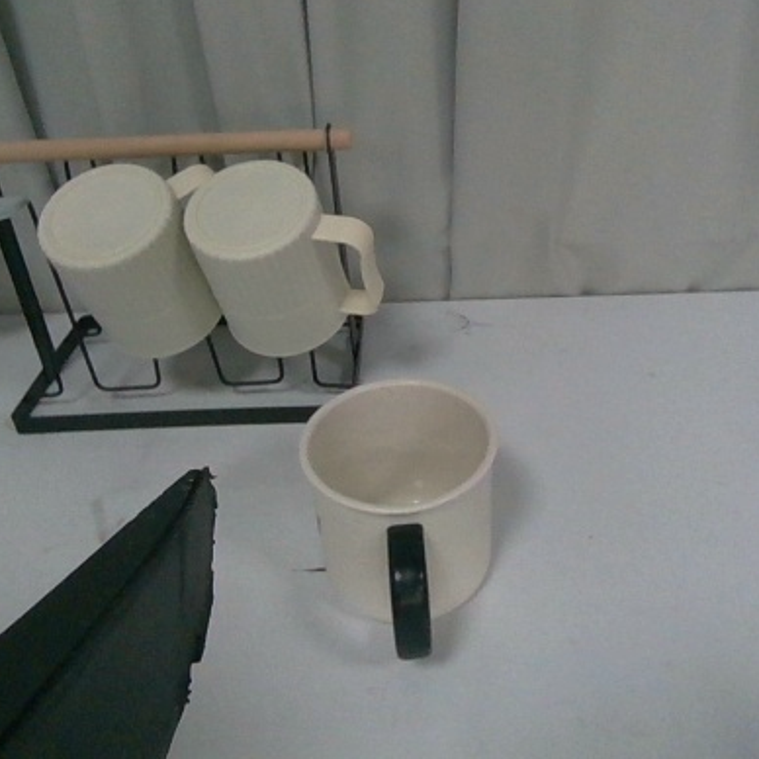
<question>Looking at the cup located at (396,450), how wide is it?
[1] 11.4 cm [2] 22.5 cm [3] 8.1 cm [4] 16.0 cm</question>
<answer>[3]</answer>
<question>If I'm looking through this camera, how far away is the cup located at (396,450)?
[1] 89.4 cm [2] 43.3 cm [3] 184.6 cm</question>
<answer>[2]</answer>
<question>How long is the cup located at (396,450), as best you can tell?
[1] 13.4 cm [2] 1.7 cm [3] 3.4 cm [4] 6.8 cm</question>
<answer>[1]</answer>
